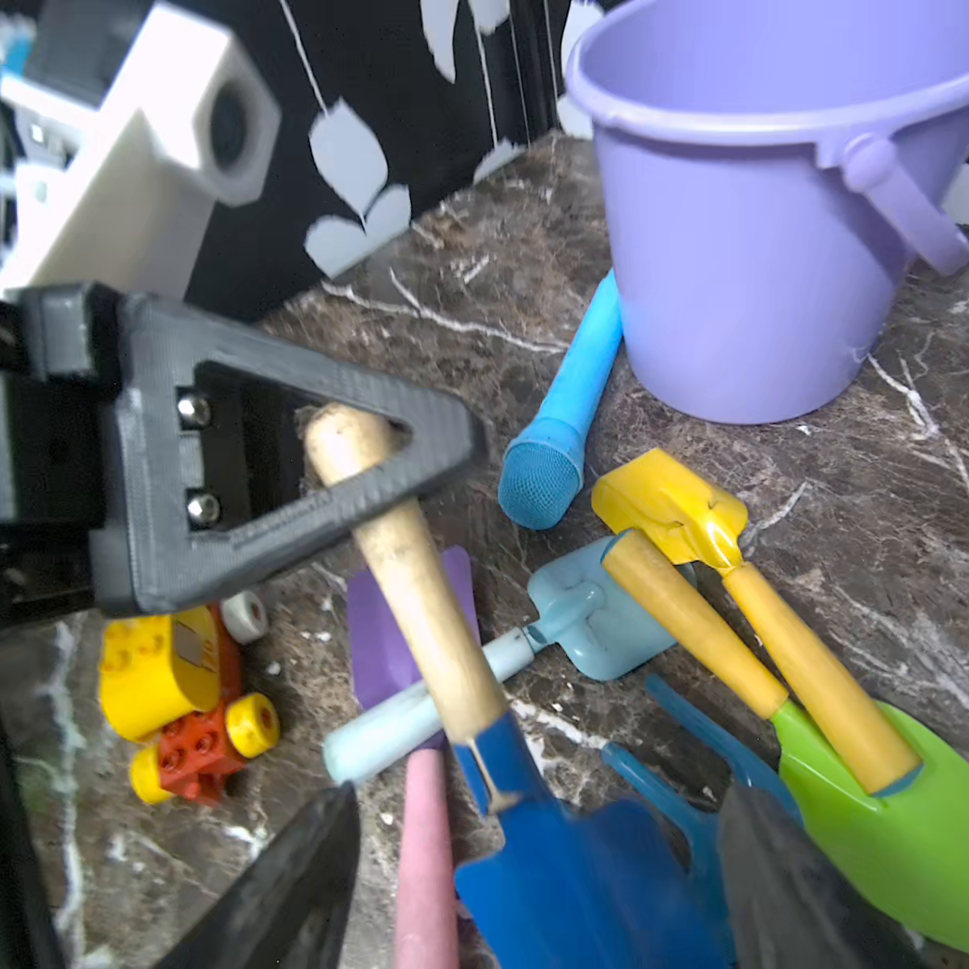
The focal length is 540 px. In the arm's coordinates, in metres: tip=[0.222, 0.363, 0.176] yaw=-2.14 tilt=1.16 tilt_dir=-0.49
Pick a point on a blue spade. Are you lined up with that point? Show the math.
Blue spade: at (571, 871)
Going straight down, the gripper lands at: (571, 856)
Gap right in the picture ~ 0.000 m
Gap up in the picture ~ -0.004 m
Picture right, in the arm's axes = (cos(yaw), sin(yaw)) = (cos(-2.14), sin(-2.14)) = (-0.539, -0.842)
Picture up, in the arm's axes = (-sin(yaw), cos(yaw)) = (0.842, -0.539)
Move = gap right * picture right + gap up * picture up = 0.000 * (-0.539, -0.842) + (-0.004) * (0.842, -0.539) = (-0.003, 0.002) m
Goal = tip + move = (0.222, 0.363) + (-0.003, 0.002) = (0.219, 0.365) m
Length of the move = sqrt((-0.003)**2 + 0.002**2) = 0.004 m
Lined up (within 0.02 m)? 0.004 < 0.02, so yes
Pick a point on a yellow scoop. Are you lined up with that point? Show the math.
Yellow scoop: at (672, 502)
Going straight down, the gripper lands at: (571, 856)
Gap right in the picture ~ 0.051 m
Gap up in the picture ~ 0.168 m
Picture right, in the arm's axes = (cos(yaw), sin(yaw)) = (cos(-2.14), sin(-2.14)) = (-0.539, -0.842)
Picture up, in the arm's axes = (-sin(yaw), cos(yaw)) = (0.842, -0.539)
Move = gap right * picture right + gap up * picture up = 0.051 * (-0.539, -0.842) + 0.168 * (0.842, -0.539) = (0.114, -0.133) m
Goal = tip + move = (0.222, 0.363) + (0.114, -0.133) = (0.336, 0.230) m
Length of the move = sqrt(0.114**2 + (-0.133)**2) = 0.175 m
Lined up (within 0.02 m)? 0.175 >= 0.02, so no
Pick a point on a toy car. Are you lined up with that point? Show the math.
Toy car: at (177, 697)
Going straight down, the gripper lands at: (571, 856)
Gap right in the picture ~ -0.184 m
Gap up in the picture ~ 0.069 m
Picture right, in the arm's axes = (cos(yaw), sin(yaw)) = (cos(-2.14), sin(-2.14)) = (-0.539, -0.842)
Picture up, in the arm's axes = (-sin(yaw), cos(yaw)) = (0.842, -0.539)
Move = gap right * picture right + gap up * picture up = -0.184 * (-0.539, -0.842) + 0.069 * (0.842, -0.539) = (0.157, 0.118) m
Goal = tip + move = (0.222, 0.363) + (0.157, 0.118) = (0.379, 0.481) m
Length of the move = sqrt(0.157**2 + 0.118**2) = 0.196 m
Lined up (within 0.02 m)? 0.196 >= 0.02, so no
